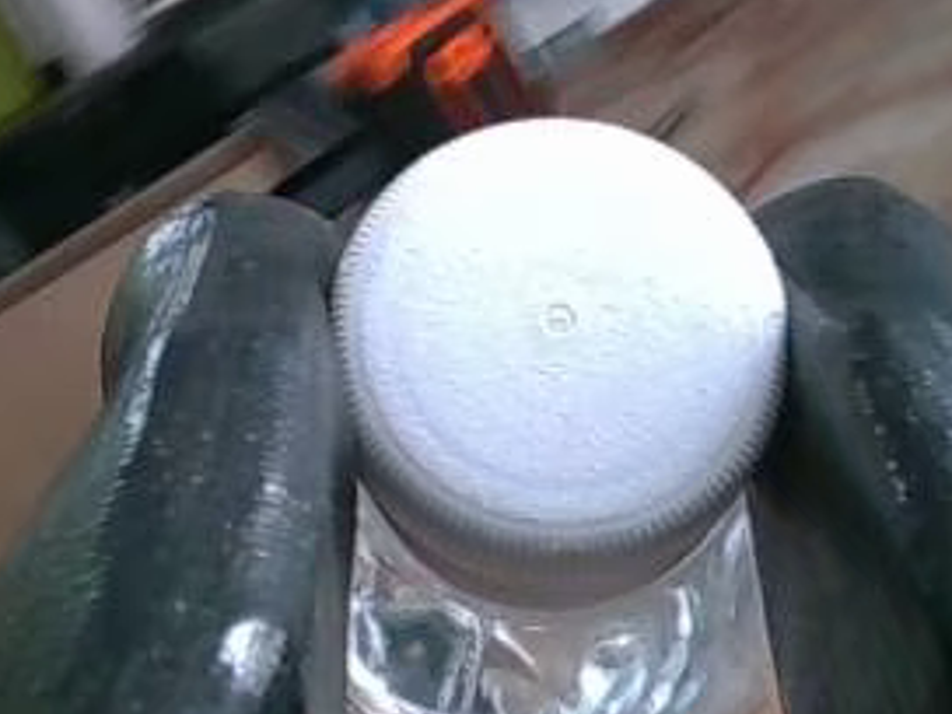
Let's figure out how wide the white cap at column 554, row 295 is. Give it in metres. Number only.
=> 0.027
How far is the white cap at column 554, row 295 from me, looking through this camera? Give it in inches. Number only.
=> 3.5
